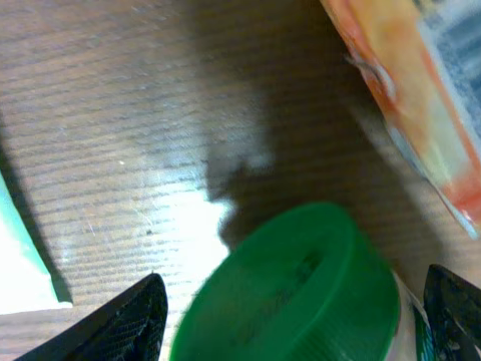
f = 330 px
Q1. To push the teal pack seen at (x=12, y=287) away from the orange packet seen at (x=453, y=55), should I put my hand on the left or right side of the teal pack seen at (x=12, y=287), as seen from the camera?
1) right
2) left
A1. 1) right

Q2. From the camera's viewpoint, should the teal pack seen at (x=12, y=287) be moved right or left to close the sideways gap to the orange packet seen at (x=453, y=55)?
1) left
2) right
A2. 2) right

